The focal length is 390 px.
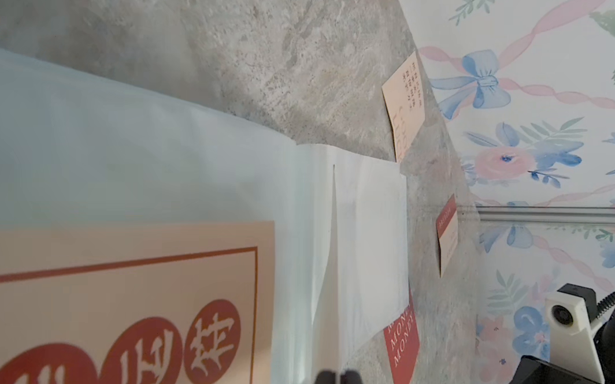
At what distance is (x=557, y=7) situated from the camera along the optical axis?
45.5cm

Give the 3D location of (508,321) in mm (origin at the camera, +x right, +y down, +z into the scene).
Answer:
(485, 289, 910)

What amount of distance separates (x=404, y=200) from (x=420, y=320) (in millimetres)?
163

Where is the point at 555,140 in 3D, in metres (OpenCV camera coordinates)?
(0.473, -0.093, 0.696)

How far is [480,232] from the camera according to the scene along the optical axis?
3.161 feet

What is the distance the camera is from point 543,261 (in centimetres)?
91.7

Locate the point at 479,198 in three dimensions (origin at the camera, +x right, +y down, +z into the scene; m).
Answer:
(0.450, 0.016, 0.978)

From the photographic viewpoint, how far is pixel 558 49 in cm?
51.2

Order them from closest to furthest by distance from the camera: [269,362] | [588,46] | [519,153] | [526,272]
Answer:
[269,362], [588,46], [519,153], [526,272]

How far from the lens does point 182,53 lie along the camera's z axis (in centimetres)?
18.5

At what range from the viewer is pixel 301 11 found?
270 millimetres

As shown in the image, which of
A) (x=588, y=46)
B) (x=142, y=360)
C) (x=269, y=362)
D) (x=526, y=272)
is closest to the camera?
(x=142, y=360)

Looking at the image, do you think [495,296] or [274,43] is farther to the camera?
[495,296]

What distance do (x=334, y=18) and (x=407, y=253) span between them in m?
0.271

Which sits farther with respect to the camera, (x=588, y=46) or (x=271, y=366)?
(x=588, y=46)

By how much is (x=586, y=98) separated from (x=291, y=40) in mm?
567

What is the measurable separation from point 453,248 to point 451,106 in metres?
0.240

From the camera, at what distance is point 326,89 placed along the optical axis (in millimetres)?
300

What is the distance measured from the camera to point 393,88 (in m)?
0.427

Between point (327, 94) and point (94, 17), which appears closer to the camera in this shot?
point (94, 17)

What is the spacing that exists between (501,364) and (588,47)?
2.245ft

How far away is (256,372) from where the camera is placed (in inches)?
7.67

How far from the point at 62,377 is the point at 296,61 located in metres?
0.207
